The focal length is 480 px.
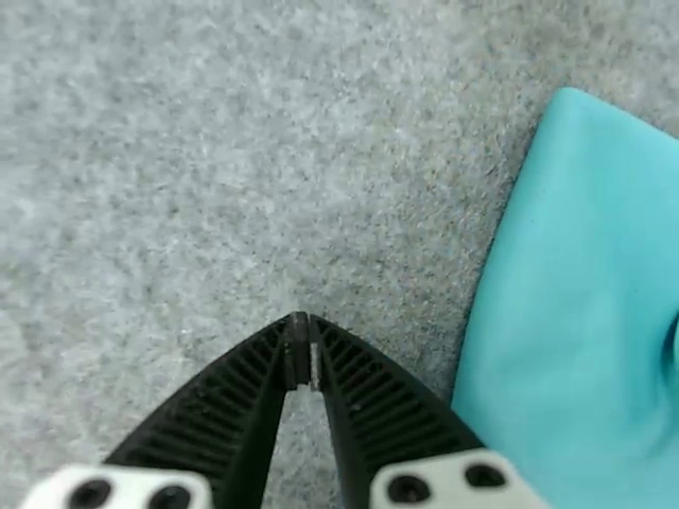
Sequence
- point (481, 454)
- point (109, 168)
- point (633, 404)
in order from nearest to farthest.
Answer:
point (481, 454)
point (109, 168)
point (633, 404)

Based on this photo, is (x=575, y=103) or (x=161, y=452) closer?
(x=161, y=452)

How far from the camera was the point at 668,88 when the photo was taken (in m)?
0.139

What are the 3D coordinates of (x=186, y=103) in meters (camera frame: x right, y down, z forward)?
(-0.034, -0.036, 0.118)

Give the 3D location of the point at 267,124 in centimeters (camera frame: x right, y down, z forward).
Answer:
(-1.5, -3.2, 12.2)

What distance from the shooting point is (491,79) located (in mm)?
130

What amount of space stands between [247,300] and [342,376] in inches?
1.52

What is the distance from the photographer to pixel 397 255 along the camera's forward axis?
13.4 cm

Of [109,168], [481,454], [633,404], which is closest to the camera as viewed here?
[481,454]

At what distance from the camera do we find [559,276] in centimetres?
13.6

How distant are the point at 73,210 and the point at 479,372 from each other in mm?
115

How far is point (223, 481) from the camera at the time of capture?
7.6 centimetres

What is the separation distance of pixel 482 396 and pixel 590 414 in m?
0.034

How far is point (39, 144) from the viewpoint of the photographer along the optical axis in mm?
115

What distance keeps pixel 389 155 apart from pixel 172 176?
0.185 ft

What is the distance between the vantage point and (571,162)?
0.439 feet

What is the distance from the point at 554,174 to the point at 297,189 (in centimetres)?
7.1

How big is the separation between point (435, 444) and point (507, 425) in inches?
2.62

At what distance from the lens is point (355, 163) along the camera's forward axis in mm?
128

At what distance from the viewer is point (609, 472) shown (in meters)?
0.146

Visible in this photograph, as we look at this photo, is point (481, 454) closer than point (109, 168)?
Yes

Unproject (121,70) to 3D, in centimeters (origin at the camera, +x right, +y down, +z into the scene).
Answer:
(-4.9, -4.3, 11.5)

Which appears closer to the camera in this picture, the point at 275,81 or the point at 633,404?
the point at 275,81
